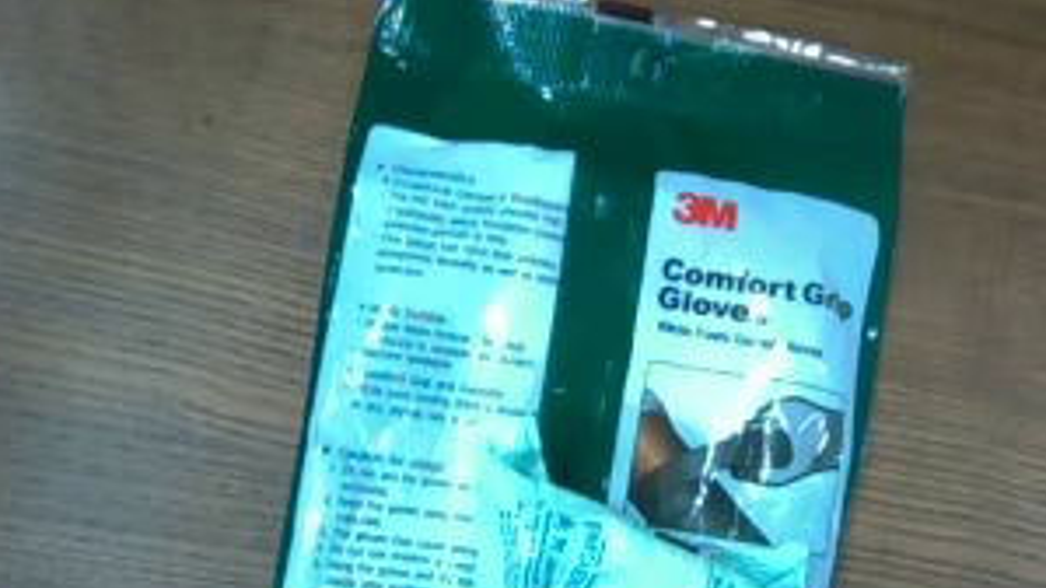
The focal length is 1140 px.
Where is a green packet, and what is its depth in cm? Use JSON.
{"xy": [613, 246], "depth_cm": 27.3}
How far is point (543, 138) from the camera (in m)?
0.279
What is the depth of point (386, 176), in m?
0.273
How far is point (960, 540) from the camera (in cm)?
28.5
